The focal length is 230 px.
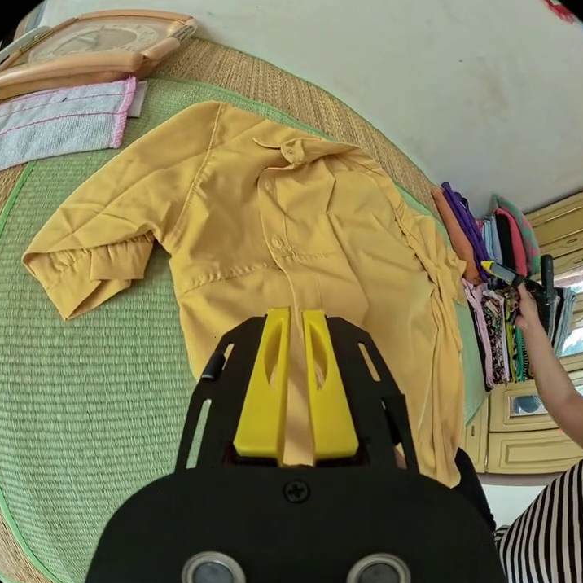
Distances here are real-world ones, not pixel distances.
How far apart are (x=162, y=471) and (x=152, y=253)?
0.200 metres

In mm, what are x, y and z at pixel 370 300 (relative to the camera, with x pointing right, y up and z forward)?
(125, -13, 353)

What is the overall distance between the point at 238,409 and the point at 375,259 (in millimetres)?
380

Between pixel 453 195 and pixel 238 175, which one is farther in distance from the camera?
pixel 453 195

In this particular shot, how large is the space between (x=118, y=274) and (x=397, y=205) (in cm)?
55.3

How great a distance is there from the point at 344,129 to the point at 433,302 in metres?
0.496

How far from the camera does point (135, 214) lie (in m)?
0.170

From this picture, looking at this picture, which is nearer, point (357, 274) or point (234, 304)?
point (234, 304)

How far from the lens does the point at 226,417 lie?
6.6cm

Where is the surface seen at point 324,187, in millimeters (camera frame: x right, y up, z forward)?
(53, 171, 357)

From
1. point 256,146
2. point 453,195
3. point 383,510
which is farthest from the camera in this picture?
point 453,195

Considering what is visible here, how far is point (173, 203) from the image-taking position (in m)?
0.193

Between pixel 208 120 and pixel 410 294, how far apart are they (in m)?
0.467

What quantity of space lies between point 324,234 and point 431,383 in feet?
1.139

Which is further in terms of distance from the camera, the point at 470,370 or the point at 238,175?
the point at 470,370

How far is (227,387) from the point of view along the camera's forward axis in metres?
0.076

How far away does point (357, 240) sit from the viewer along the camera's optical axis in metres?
0.379

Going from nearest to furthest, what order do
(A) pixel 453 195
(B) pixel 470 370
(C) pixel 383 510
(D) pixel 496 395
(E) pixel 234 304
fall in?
(C) pixel 383 510 < (E) pixel 234 304 < (B) pixel 470 370 < (A) pixel 453 195 < (D) pixel 496 395

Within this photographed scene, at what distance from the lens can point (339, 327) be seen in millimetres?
107

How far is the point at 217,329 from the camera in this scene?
19.7 cm

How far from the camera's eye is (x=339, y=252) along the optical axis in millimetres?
333

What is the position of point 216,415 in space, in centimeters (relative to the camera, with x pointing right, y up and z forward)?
(-2.5, -4.0, 6.6)

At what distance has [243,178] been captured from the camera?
0.876ft
